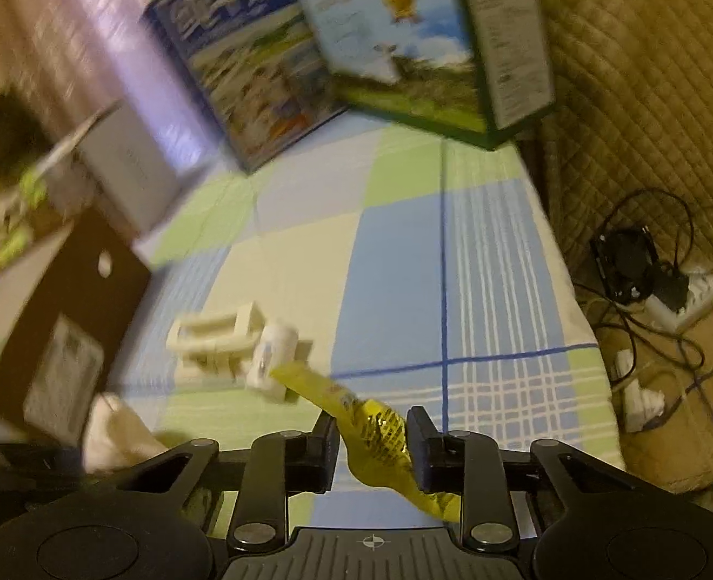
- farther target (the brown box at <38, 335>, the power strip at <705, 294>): The power strip
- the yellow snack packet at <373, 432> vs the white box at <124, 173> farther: The white box
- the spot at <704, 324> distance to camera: 45.9 cm
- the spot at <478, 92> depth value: 32.6 cm
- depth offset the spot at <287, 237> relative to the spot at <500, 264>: 11.8 cm
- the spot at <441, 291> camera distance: 27.6 cm
